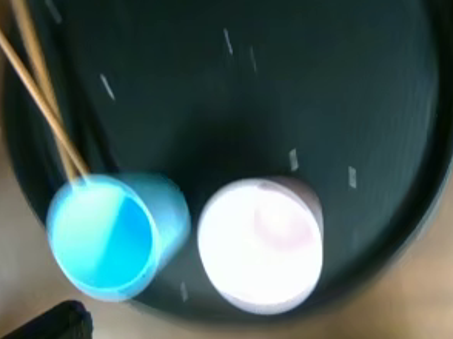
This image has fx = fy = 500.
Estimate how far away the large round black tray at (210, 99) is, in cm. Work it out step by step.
Actual span ≈ 30.9 cm
Opposite edges: (81, 150), (445, 7)
Span in pixels = √((445 − 81)² + (150 − 7)²) = 391 px
Depth = focal length × actual span / span in pixels = 500 × 30.9 / 391 = 39.5 cm
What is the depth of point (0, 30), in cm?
42.7
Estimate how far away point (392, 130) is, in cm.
36.8
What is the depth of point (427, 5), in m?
0.36
